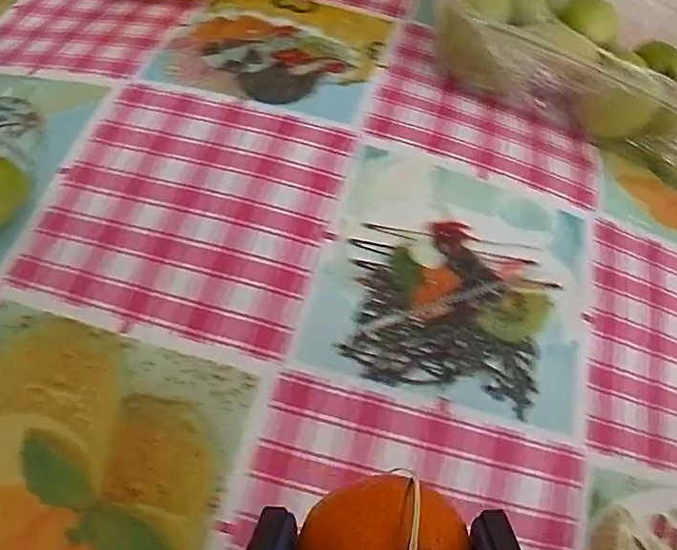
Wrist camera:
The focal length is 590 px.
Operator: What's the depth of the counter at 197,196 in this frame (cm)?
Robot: 24.2 centimeters
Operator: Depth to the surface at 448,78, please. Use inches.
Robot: 12.2 inches
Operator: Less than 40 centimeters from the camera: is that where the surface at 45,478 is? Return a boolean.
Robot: true
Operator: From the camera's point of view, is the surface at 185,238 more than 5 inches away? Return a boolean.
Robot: true
